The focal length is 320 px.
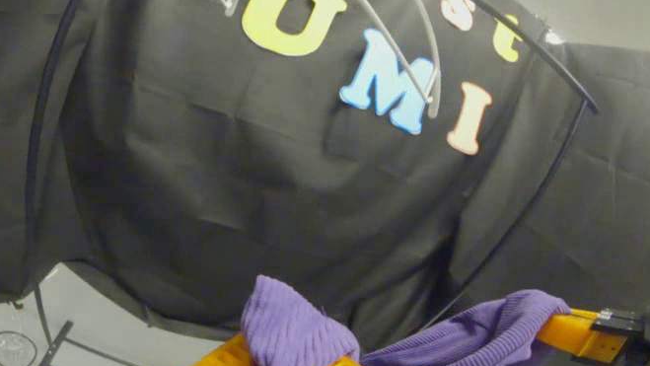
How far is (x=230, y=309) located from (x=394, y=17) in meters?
1.379

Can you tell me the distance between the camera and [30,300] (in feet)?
2.145

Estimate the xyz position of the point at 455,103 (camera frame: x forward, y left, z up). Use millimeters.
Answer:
(1165, -540, 353)

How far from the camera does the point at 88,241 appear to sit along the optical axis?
0.921 metres

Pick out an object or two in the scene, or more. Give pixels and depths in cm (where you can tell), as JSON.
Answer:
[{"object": "hangers", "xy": [373, 1]}, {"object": "grey floor", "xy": [97, 341], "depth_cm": 71.7}]

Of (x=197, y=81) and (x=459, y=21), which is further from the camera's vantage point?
(x=459, y=21)

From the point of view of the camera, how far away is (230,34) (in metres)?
0.859

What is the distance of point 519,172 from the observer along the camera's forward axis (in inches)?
45.51

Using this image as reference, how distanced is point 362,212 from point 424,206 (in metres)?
0.298

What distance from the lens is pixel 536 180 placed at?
1.095 m

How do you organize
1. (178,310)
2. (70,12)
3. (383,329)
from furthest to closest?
(383,329), (178,310), (70,12)

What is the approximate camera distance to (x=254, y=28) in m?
0.883

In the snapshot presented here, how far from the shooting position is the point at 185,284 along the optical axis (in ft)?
3.222

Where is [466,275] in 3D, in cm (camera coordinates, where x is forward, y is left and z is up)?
(114.1, -58.6, -42.2)

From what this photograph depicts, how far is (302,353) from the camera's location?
0.345ft

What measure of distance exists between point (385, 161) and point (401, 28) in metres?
0.575

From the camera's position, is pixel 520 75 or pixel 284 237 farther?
pixel 520 75

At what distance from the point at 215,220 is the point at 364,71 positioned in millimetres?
753
